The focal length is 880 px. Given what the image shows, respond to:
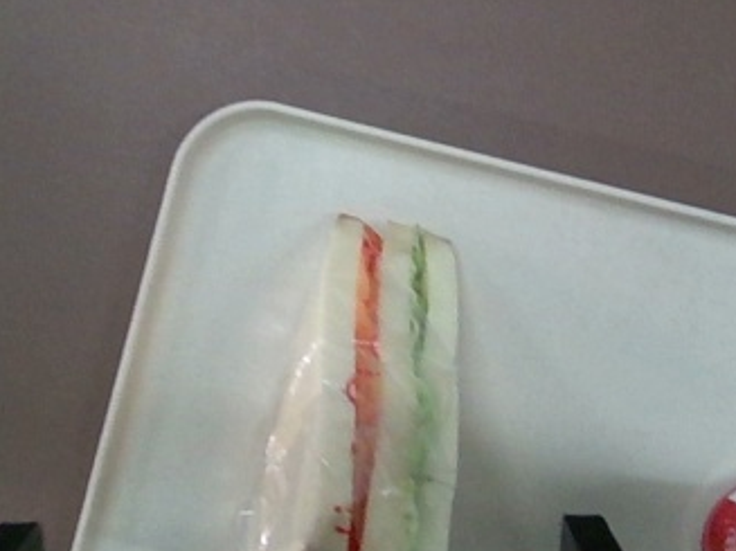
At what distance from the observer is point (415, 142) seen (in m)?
0.33

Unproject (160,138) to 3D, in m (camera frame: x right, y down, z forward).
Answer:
(-0.083, -0.055, 0.345)

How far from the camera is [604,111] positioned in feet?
1.11

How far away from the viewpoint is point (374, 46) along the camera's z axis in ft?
1.12

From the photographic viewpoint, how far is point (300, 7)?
1.122 feet

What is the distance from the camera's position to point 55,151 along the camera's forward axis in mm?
347

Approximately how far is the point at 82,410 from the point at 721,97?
280mm

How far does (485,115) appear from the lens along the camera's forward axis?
34.1cm

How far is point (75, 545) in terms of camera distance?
0.34 m

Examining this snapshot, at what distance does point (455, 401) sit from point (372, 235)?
7.5 cm

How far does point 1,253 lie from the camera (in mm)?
348

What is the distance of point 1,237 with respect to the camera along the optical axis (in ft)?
1.14

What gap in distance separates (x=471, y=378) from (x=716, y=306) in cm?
9.8

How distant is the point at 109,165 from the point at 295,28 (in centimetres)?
9.3

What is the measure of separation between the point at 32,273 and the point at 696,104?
0.27m

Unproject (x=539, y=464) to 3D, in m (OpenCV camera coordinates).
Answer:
(0.066, 0.072, 0.341)

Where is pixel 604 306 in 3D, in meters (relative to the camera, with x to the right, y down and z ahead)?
(0.091, 0.012, 0.339)
